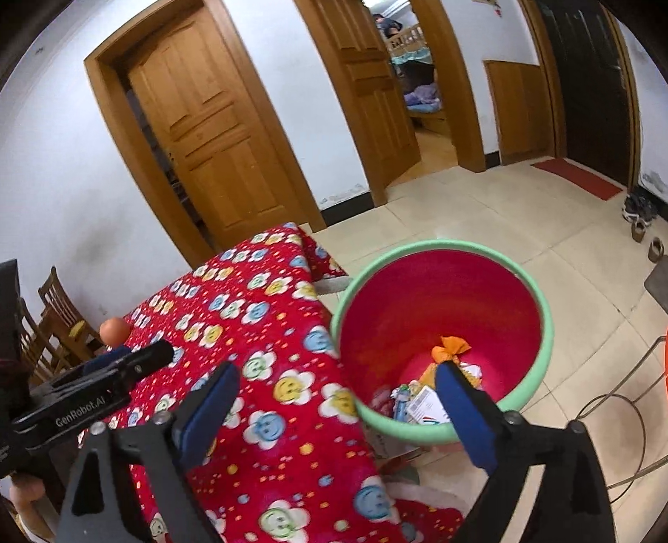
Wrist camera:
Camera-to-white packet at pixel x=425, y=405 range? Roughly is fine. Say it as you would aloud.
Twelve inches.
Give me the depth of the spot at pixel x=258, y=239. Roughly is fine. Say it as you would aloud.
Twenty inches.
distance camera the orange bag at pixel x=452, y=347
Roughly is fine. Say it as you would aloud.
Sixteen inches.
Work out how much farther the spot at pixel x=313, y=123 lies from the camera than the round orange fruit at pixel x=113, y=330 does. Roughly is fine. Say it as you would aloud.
Thirty-seven inches.
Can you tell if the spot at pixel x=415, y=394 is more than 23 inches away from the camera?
No.
